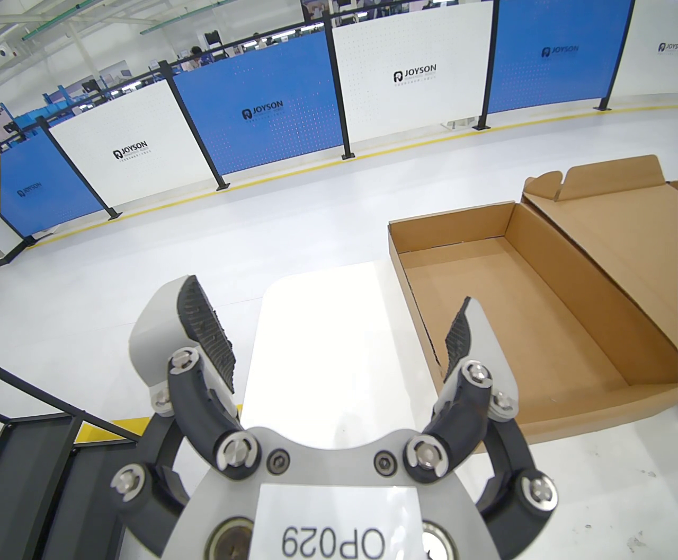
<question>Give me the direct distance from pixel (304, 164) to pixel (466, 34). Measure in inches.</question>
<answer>About 71.2 in apart.</answer>
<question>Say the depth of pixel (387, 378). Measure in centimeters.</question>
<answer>About 31.3 cm.</answer>
